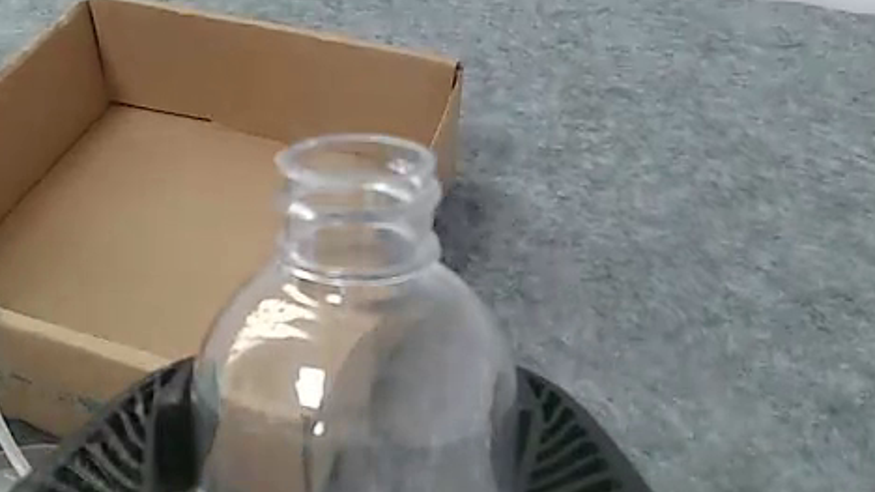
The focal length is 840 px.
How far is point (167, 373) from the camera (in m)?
0.125
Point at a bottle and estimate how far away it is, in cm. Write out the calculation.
Location: (358, 375)
Endpoints: (193, 397), (515, 397)
Size in pixels = 515 - 193 = 322 px
Physical size ≈ 4.3 cm
Depth = focal length × physical size / size in pixels = 840 × 4.3 / 322 = 11.2 cm
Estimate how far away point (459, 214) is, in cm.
31.5
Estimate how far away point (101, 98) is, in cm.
35.3
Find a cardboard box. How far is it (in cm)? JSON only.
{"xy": [100, 191], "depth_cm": 32.3}
